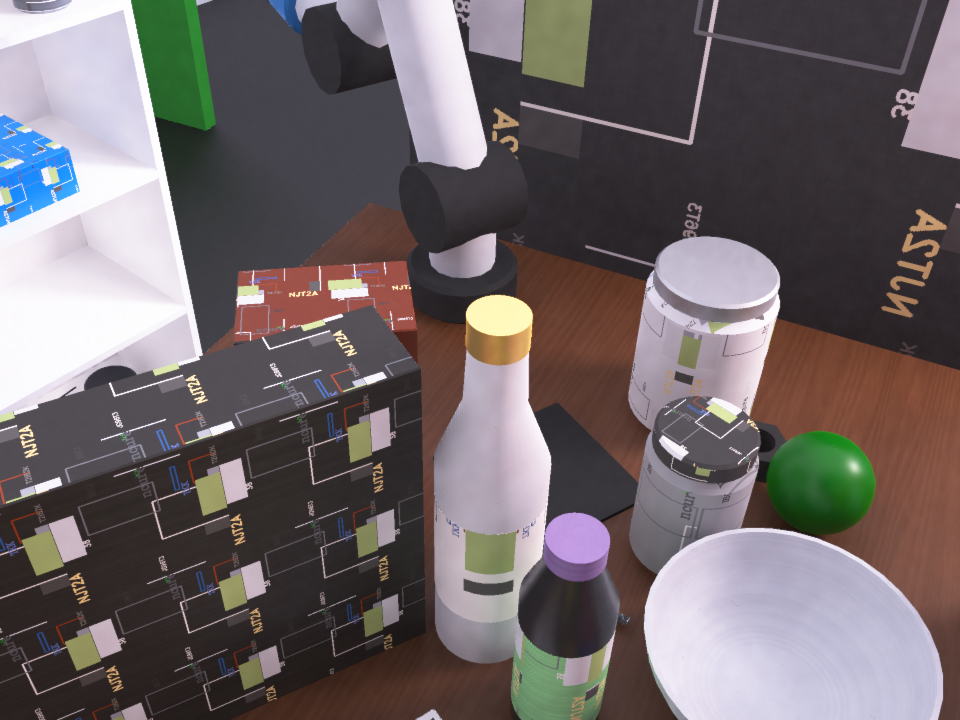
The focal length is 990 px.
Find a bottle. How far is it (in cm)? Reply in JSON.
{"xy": [565, 624], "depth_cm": 46.4}
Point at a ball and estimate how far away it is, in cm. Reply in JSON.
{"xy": [821, 483], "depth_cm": 61.1}
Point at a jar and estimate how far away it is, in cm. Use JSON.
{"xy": [704, 325], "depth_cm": 64.2}
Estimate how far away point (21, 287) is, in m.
1.500
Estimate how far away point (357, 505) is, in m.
0.488
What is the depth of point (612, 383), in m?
0.762
